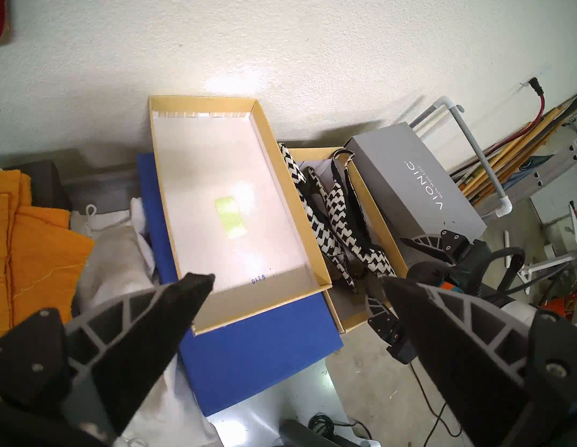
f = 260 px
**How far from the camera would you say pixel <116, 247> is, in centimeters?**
29.7 centimeters.

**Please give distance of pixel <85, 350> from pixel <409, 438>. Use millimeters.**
Estimated: 1896 millimeters.

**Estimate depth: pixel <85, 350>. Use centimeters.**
Somewhere near 6.2 centimeters.

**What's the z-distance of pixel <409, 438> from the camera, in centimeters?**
131.0 centimeters, roughly.

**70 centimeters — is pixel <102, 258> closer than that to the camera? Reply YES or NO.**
YES

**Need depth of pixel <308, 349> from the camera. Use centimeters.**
28.5 centimeters or so.

